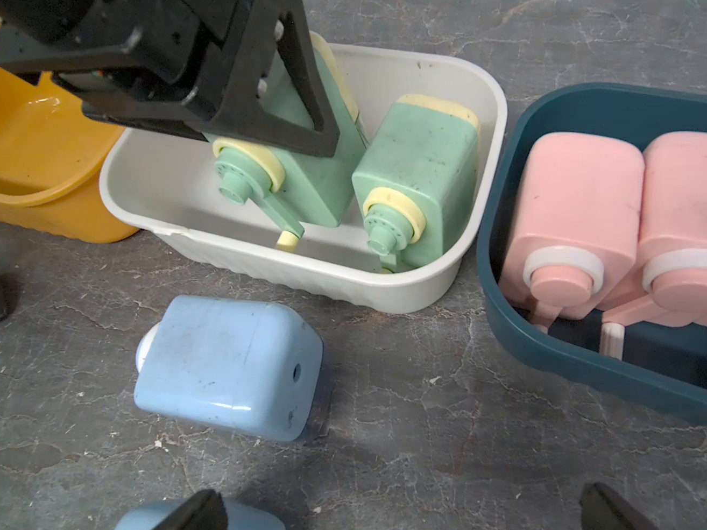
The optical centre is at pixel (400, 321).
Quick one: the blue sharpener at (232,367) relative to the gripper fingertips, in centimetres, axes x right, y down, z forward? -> (-7.2, -2.8, 5.9)
